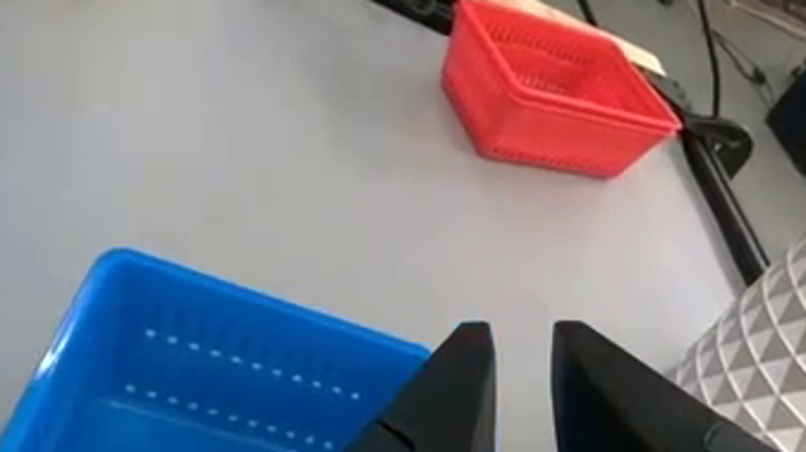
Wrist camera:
The span of the red basket near [558, 106] from edge to edge is 16.4 centimeters.
Of the red basket near [558, 106] and the blue basket near [209, 388], the camera is farther from the red basket.
